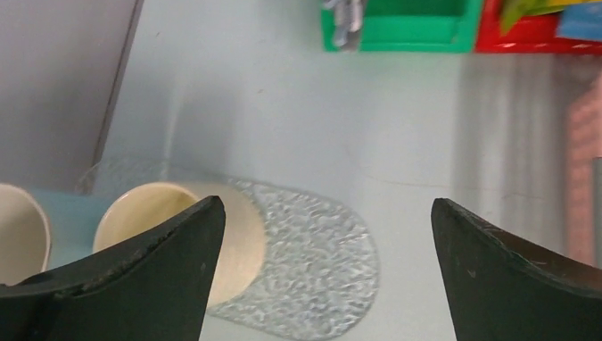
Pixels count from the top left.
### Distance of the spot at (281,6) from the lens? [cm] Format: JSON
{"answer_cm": 36.2}

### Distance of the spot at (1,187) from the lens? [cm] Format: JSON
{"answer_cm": 25.6}

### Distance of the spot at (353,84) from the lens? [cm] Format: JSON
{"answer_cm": 33.7}

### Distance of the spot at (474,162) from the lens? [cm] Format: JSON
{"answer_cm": 30.7}

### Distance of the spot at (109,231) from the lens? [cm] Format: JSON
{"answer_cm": 27.6}

